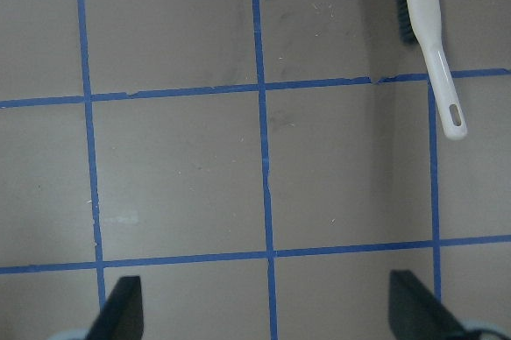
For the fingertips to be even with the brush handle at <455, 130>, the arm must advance 0.323 meters.
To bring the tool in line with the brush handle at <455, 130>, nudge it right.
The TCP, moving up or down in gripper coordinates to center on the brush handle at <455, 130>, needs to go 0.032 meters up.
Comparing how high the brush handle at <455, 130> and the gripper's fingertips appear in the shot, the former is higher.
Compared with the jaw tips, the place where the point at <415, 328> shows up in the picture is lower.
